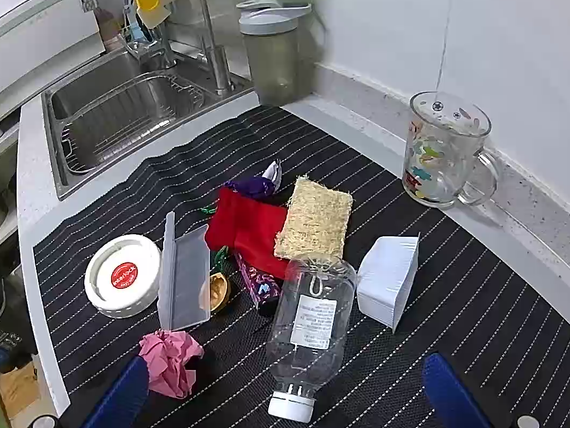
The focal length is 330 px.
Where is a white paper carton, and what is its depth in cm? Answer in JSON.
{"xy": [389, 275], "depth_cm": 25.6}
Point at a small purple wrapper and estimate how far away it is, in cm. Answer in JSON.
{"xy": [255, 283], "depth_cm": 28.7}
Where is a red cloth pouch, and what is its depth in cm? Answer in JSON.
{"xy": [249, 229], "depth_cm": 31.8}
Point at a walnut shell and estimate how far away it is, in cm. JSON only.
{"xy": [218, 292], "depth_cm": 30.0}
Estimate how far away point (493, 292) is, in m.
0.29
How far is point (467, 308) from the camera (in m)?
0.28
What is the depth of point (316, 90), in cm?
49.8
